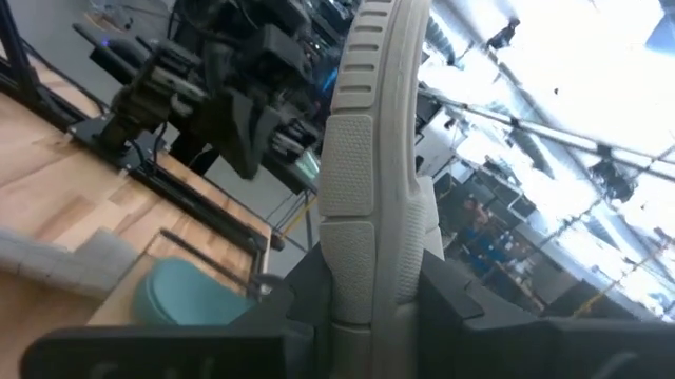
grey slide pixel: [363, 158]
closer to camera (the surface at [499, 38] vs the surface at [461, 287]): the surface at [461, 287]
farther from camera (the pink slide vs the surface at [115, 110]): pink slide not found
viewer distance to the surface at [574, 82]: 3.8m
